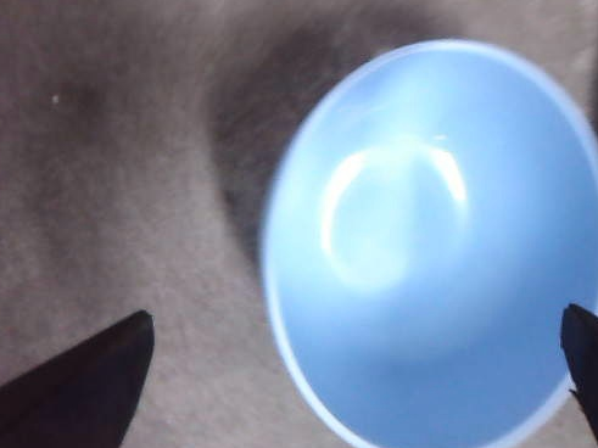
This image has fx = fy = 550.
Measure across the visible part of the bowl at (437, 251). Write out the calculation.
Actual size: about 14.2 cm
Opposite edges: (342, 437), (533, 66)
Apparent size = sqrt((533 - 342)^2 + (437 - 66)^2) = 417 px
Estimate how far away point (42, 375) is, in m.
0.093
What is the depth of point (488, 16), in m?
0.254
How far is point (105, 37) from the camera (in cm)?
18.6
